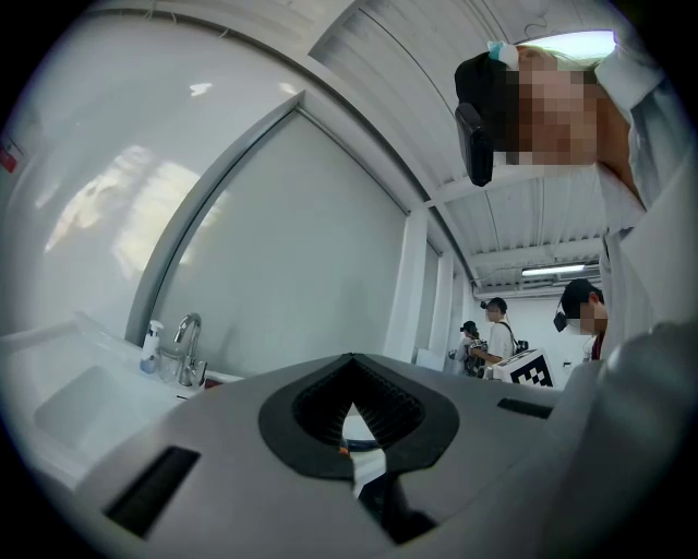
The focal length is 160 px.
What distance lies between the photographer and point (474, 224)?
2.099m

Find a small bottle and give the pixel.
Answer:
[151,347]

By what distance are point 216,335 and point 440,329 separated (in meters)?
2.456

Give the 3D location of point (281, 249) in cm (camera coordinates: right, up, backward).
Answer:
(-37.9, 15.6, -85.9)

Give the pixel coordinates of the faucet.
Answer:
(191, 366)

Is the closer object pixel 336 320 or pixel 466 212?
pixel 336 320

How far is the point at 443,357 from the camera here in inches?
77.82

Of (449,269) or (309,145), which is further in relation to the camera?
(449,269)

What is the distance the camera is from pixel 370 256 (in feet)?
4.416

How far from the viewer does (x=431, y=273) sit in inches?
89.08

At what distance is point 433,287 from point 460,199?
50.35 inches

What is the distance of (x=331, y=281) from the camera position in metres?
1.061

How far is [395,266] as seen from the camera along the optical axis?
1.595 metres

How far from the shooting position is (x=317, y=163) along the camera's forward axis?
106.5 centimetres

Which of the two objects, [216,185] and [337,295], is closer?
[216,185]

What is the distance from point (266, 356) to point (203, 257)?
569 millimetres

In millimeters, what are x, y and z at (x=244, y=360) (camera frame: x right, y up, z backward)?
(-514, -402, -669)

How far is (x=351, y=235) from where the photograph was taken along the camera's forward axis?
122.1cm

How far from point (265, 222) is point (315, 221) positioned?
12.70 inches
